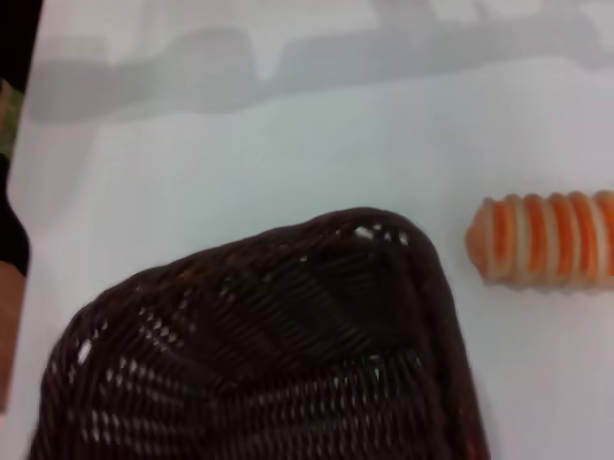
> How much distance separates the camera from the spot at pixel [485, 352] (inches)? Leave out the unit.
17.0
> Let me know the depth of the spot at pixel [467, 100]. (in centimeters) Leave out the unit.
52.7
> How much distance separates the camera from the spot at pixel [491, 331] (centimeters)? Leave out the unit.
43.7
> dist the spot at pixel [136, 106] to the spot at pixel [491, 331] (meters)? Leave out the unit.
0.399
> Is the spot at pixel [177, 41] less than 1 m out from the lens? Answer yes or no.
Yes
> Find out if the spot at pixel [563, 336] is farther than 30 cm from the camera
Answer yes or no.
Yes
